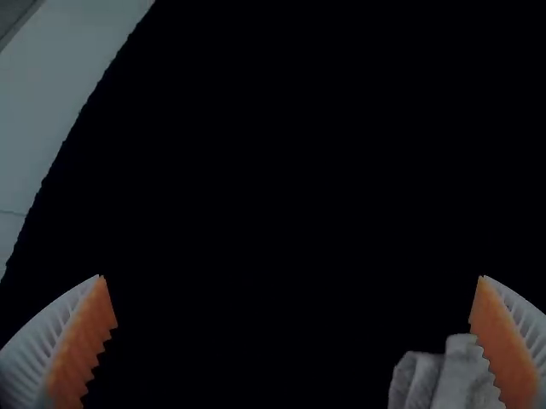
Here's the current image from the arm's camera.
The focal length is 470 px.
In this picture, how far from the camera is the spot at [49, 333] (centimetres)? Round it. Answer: 9
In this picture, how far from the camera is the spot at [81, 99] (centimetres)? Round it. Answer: 38
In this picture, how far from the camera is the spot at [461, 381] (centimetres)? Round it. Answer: 21
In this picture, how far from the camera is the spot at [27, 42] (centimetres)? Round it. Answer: 45
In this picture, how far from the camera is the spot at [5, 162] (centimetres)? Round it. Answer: 34
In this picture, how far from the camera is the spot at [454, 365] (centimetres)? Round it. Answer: 21
